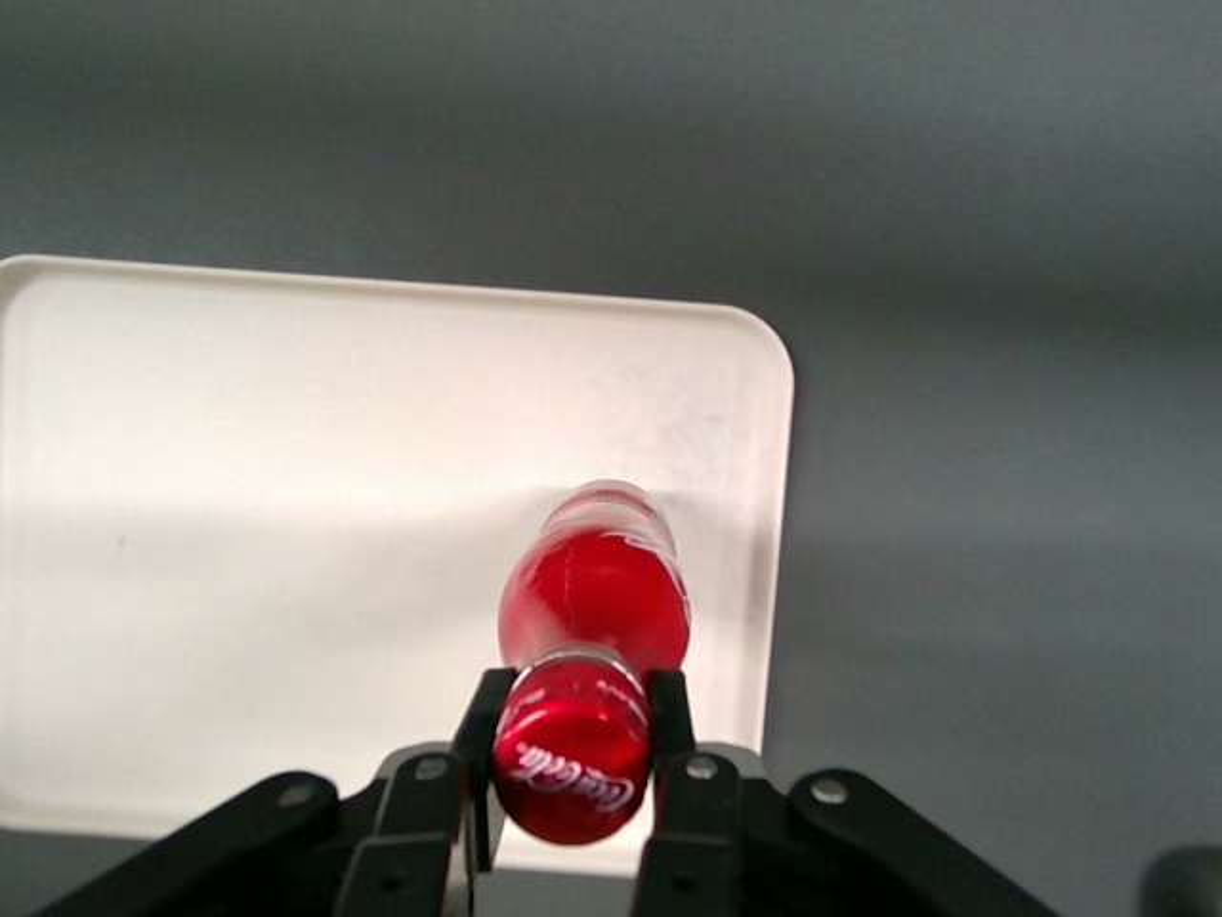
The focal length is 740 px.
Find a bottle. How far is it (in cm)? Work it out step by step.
Location: (596, 616)
Edges: (503, 658), (678, 666)
Apparent size = sqrt((678 - 503)^2 + (666 - 658)^2) = 175 px
True size: about 4.0 cm
Depth = focal length * true size / apparent size = 740 * 4.0 / 175 = 16.9 cm
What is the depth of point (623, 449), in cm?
33.7
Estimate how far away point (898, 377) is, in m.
0.338
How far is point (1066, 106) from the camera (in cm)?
33.3
